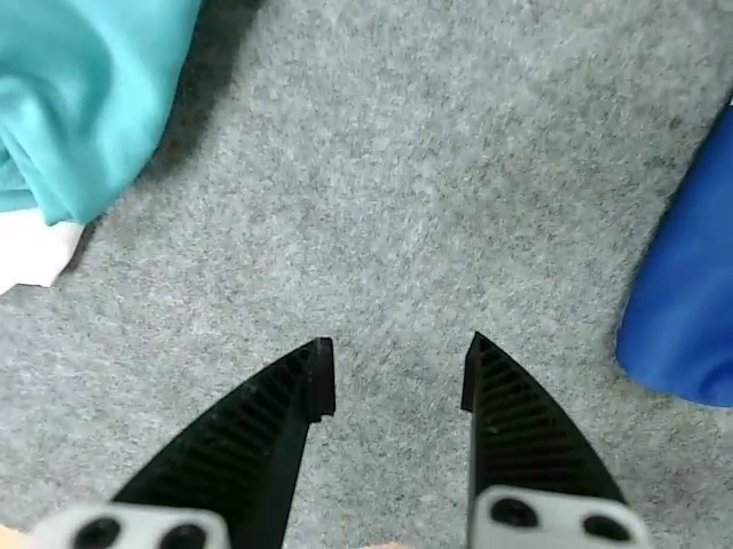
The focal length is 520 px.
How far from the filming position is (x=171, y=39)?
0.475 ft

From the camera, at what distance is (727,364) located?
0.629 ft

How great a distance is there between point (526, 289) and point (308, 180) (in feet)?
0.32

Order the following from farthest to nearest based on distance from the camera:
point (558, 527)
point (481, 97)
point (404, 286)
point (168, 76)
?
point (404, 286), point (481, 97), point (168, 76), point (558, 527)

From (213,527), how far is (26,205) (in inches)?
5.57

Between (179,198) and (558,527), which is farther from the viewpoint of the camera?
(179,198)

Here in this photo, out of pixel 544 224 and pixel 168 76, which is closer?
pixel 168 76

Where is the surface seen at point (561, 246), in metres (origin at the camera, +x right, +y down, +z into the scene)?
(0.081, -0.009, 0.202)

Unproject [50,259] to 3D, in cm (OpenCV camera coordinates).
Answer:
(-11.3, -0.4, 19.7)

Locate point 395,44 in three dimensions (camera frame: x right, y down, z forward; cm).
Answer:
(1.4, -7.4, 17.2)

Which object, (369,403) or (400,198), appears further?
(369,403)

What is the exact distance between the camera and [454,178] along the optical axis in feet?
0.63

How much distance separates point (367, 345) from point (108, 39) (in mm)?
144

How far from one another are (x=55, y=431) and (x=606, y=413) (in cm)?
25.2

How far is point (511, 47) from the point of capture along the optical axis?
0.17 metres

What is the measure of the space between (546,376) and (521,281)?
0.05 metres

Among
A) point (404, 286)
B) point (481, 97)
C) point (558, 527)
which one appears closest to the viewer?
point (558, 527)

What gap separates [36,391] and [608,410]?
0.26 m

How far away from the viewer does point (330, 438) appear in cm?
24.1

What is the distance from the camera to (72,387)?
0.23m

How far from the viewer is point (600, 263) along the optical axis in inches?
8.08

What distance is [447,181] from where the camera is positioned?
0.629 ft

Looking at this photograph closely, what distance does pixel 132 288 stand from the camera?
21.0 centimetres
